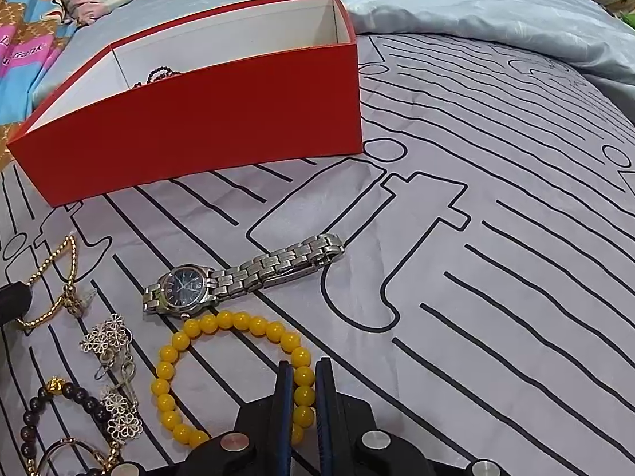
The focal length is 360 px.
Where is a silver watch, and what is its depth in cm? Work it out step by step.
Location: (241, 279)
Endpoints: (143, 308), (336, 235)
Span in pixels = √((336 - 143)² + (308 - 235)²) = 206 px
Physical span ≈ 9.1 cm
Depth = focal length · physical span / span in pixels = 360 · 9.1 / 206 = 15.9 cm
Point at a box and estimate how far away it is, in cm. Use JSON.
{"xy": [212, 125], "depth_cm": 16.8}
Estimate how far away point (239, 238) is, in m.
0.164
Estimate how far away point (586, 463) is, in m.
0.088
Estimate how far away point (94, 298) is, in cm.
16.1
